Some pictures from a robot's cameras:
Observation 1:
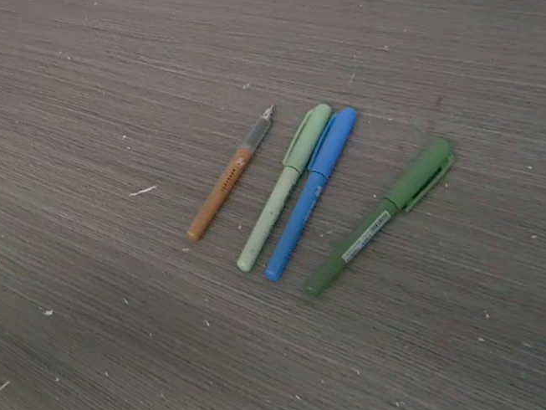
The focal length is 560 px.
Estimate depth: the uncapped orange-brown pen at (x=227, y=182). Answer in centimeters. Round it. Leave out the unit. 44
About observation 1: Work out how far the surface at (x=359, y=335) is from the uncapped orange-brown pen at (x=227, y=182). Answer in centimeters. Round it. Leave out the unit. 13
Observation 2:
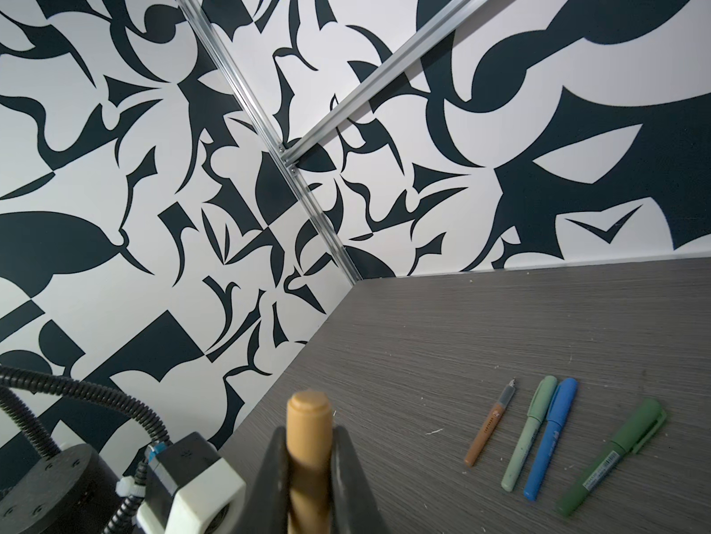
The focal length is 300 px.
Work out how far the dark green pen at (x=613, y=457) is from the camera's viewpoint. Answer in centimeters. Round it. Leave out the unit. 31
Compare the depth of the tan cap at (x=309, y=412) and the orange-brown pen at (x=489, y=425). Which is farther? orange-brown pen
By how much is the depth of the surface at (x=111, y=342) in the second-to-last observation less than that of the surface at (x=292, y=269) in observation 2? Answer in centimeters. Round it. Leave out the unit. 45
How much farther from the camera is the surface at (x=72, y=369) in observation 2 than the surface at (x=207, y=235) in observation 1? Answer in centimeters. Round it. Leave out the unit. 7
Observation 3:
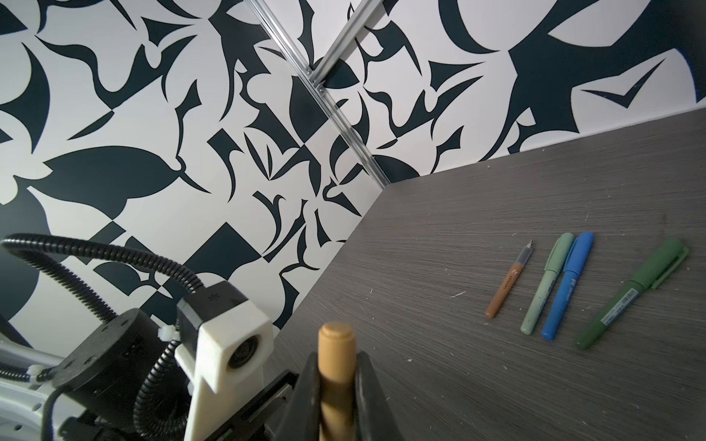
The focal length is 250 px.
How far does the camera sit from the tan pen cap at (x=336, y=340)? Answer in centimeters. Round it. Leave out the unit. 8
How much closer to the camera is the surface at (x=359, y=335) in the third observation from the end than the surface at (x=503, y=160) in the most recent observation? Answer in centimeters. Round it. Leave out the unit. 13
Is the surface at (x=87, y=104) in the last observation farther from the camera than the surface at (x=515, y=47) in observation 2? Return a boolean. true
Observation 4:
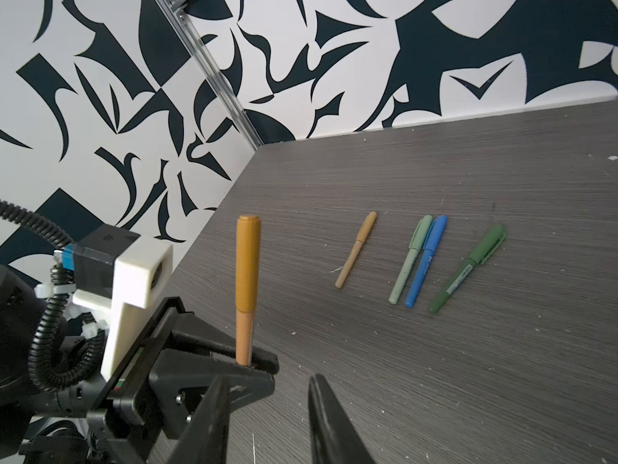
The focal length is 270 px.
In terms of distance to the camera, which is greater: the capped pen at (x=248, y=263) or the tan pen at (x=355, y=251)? tan pen
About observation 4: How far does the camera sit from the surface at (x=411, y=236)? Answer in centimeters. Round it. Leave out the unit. 44
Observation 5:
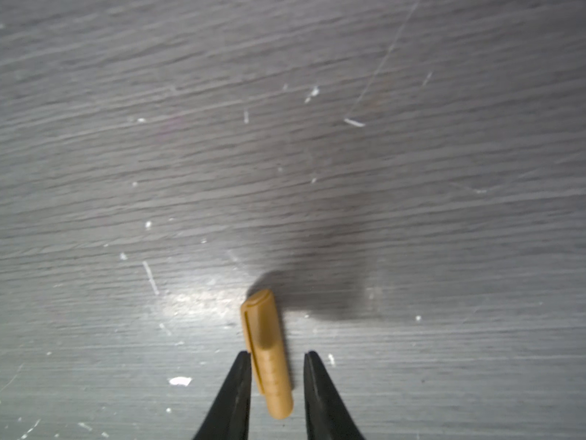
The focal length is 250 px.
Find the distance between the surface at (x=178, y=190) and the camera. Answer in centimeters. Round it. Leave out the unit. 10
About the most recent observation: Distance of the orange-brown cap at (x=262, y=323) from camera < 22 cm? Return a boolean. true
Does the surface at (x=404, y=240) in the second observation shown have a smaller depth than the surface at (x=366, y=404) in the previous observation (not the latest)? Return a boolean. false
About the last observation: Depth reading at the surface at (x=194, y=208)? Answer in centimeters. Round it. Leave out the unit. 10
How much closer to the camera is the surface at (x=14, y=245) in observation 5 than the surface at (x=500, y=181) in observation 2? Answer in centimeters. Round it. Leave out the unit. 46
